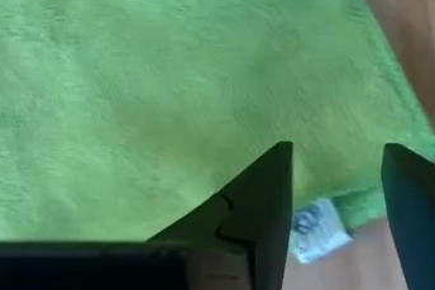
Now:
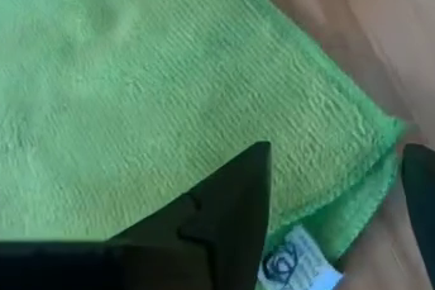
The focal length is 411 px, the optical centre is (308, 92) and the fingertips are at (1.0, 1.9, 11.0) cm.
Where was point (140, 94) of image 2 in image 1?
[190, 25]
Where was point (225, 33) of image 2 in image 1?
out of view
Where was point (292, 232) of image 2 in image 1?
[319, 200]
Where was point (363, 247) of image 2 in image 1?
[376, 225]
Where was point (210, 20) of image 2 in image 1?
out of view
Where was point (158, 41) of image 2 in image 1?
out of view
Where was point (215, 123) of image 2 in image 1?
[264, 81]
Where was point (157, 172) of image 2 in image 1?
[199, 110]
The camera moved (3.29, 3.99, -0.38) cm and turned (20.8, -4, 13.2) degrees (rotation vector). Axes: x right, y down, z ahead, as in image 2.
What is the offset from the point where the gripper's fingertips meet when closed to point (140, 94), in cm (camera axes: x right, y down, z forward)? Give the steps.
Match in image 1: (190, 25)
Lens distortion: small
Corrected for the turn = (190, 25) rotated by (-20.8, 4, -13.2) degrees = (224, 200)
Disparity in y = 200 - 94 = 106 px
Pixels from centre = 200 - 92 = 108 px
Depth = (focal length * move down - pixels from centre * move ahead) / disparity = (411 * 3.99 - 108 * (-0.38)) / 106 = (1639.89 - (-41.04)) / 106 = 1680.93 / 106 = 15.9 cm
Right of the camera = (x - centre x) * depth / focal length = (140 - 308) * 15.9 / 411 = -6.5 cm
Down from the camera = (y - centre y) * depth / focal length = (94 - 92) * 15.9 / 411 = 0.1 cm
Offset = (right, down, depth) - fingertips = (-6.5, 0.1, 15.9) - (1.0, 1.9, 11.0) = (-7.5, -1.8, 4.9) cm
Would closing now pinch that exact spot? no
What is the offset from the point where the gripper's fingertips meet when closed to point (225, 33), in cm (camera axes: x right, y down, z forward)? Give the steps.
Match in image 1: out of view, so can't triangulate
Depth by eye: about 15.3 cm
Right of the camera = (x - centre x) * depth / focal length = (225 - 308) * 15.3 / 411 = -3.1 cm
Down from the camera = (y - centre y) * depth / focal length = (33 - 92) * 15.3 / 411 = -2.2 cm
Offset = (right, down, depth) - fingertips = (-3.1, -2.2, 15.3) - (1.0, 1.9, 11.0) = (-4.1, -4.1, 4.3) cm
Would closing now pinch that exact spot? no
